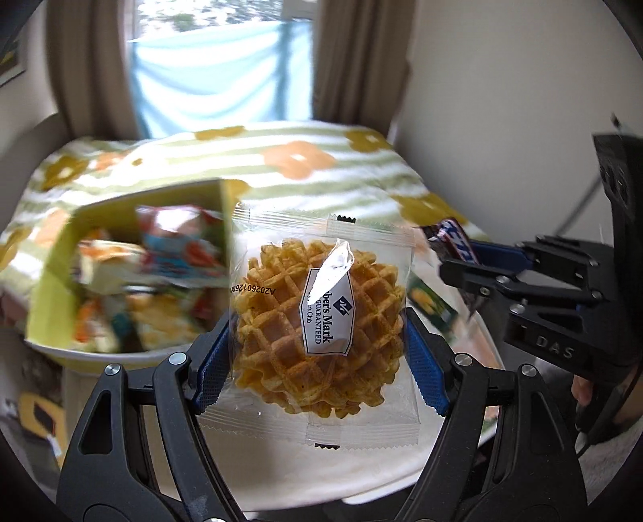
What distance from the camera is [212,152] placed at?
0.973 metres

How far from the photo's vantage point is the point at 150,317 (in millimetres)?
233

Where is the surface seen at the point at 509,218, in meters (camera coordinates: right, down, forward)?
(0.653, -0.098, 0.671)

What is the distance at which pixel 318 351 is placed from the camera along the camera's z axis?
0.088 meters

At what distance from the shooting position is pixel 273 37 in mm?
1012

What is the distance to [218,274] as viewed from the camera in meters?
0.265

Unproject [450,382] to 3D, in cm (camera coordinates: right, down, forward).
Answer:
(4.3, 4.5, 6.5)

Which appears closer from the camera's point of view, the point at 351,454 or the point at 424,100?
the point at 351,454

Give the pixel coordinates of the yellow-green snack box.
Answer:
(60, 265)

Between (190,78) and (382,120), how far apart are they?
1.172 m

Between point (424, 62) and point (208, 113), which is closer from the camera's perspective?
point (424, 62)

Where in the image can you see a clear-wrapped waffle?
[318, 333]

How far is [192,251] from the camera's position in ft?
0.831

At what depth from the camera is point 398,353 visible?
9.9cm

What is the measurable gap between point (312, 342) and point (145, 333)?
25.8 cm

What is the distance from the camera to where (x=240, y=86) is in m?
1.162

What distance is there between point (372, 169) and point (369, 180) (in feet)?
0.270

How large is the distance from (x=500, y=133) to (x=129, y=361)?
3.548 feet

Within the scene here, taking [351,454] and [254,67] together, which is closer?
[351,454]
